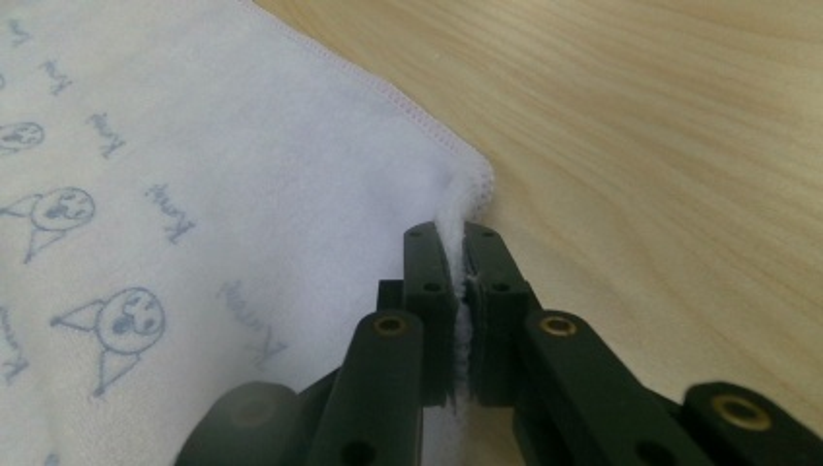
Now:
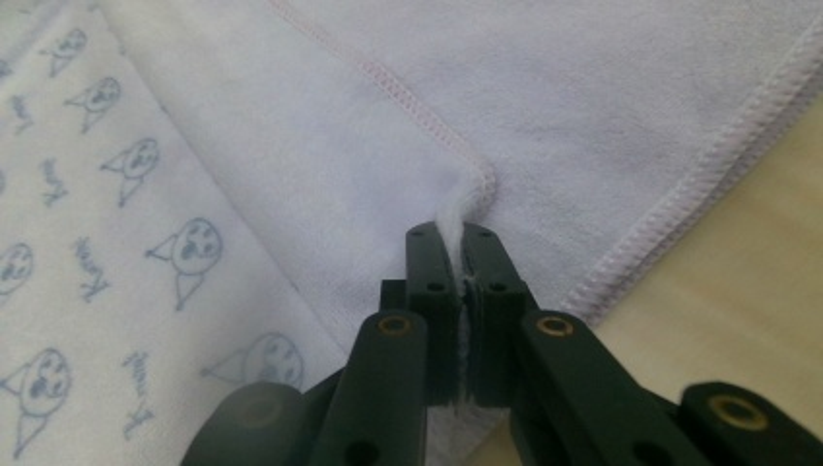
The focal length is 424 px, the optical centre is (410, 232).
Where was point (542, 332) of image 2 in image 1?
on the gripper
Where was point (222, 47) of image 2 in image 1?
[185, 90]
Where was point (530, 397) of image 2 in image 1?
on the gripper
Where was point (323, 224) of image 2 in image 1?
[274, 301]
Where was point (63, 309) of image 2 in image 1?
out of view
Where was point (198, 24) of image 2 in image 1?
[163, 62]
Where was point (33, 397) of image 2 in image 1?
out of view
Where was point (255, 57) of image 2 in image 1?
[219, 105]
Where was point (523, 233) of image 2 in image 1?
hidden
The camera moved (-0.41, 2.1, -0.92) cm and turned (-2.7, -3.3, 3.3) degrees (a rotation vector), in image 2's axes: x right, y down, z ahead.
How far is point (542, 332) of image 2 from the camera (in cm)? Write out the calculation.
Same point in image 1: it moves with the camera, so can't triangulate
Depth by eye ≈ 6.8 cm
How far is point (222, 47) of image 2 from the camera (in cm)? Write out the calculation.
Same point in image 1: (185, 90)
Lens distortion: small
With the camera's turn undone = (185, 90) rotated by (2.7, 3.3, -3.3) degrees = (204, 84)
Disparity in y = 84 − 47 = 37 px
Pixels from centre = 84 − 232 = -148 px
Depth = (focal length × move down − pixels from centre × move ahead) ÷ disparity = (424 × 2.1 − (-148) × (-0.92)) ÷ 37 = (890.4 − 136.16) ÷ 37 = 754.24 ÷ 37 = 20.4 cm
